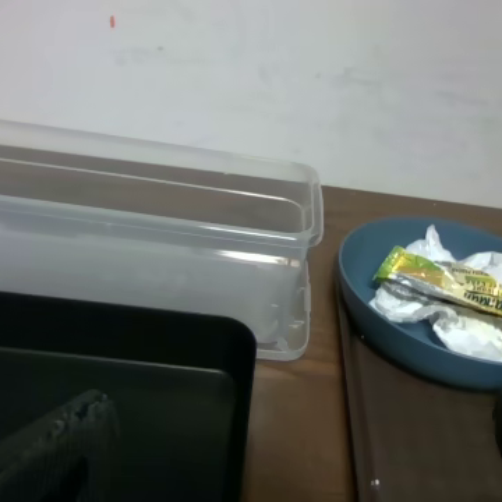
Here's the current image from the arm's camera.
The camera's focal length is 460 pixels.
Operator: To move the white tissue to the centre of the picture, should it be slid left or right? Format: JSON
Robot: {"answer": "left"}
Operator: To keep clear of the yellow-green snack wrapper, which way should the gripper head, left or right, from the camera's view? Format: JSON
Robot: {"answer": "left"}
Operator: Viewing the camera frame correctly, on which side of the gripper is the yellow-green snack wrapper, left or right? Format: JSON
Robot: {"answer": "right"}
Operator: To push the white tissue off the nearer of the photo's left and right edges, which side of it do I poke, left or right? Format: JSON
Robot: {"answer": "left"}
